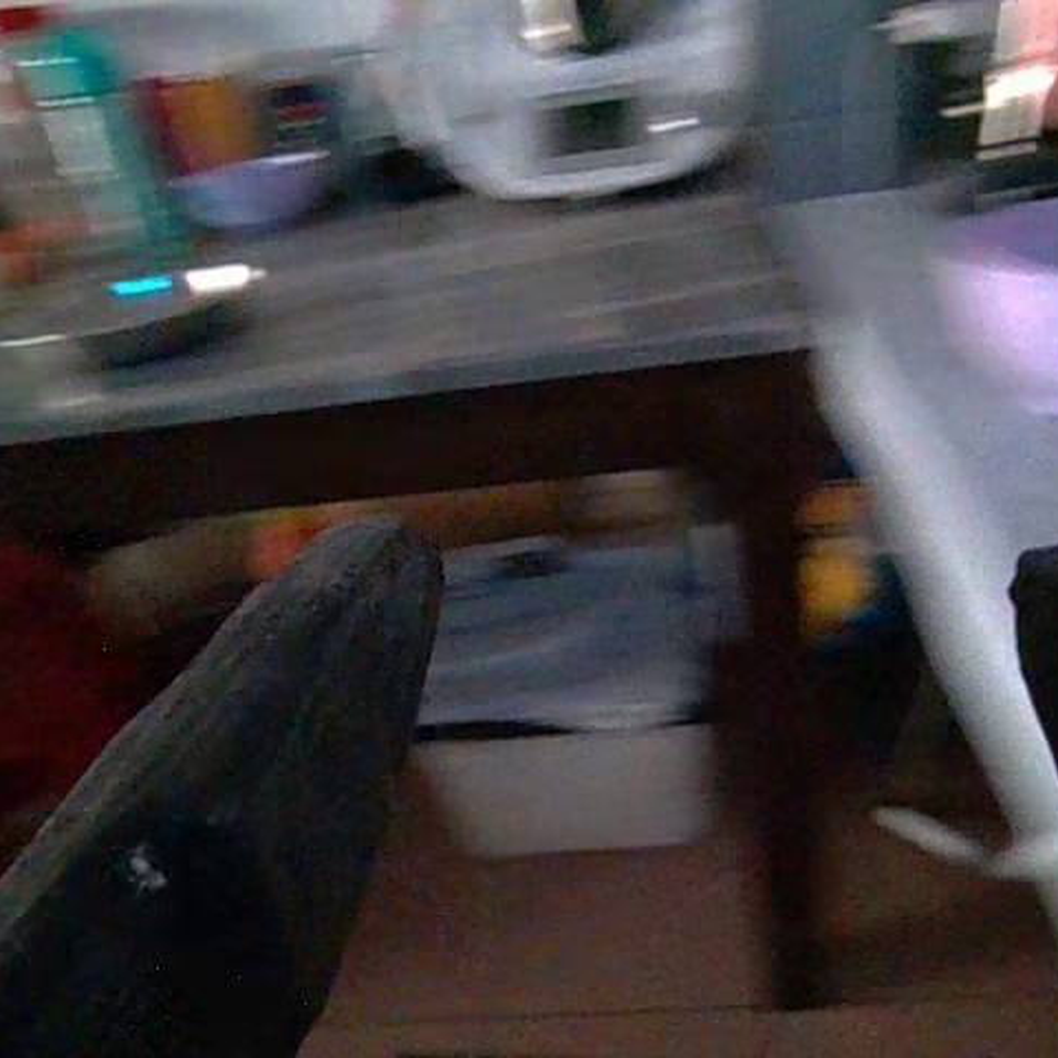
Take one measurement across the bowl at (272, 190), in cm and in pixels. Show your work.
Real size ≈ 13.4 cm
Opposite edges: (184, 209), (331, 179)
Size in pixels = √((331 - 184)² + (209 - 179)²) = 150 px
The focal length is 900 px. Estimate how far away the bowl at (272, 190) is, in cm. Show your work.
Depth = focal length · real size / size in pixels = 900 · 13.4 / 150 = 80.4 cm
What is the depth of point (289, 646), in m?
0.070
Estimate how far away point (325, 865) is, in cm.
6.9
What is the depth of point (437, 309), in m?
0.475
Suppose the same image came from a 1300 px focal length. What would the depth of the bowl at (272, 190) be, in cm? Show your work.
Depth = focal length · real size / size in pixels = 1300 · 13.4 / 150 = 116.1 cm
